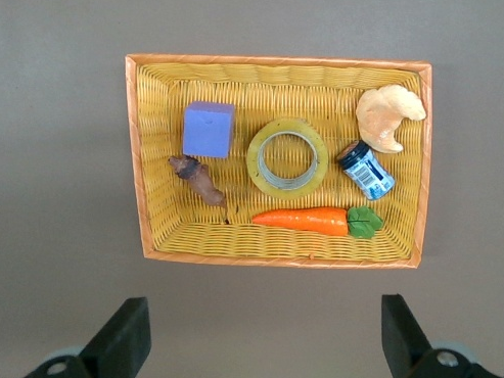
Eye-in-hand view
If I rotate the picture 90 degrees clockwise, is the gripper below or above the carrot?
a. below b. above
b

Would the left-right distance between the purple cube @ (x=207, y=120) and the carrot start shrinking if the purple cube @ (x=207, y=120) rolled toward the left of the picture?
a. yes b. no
b

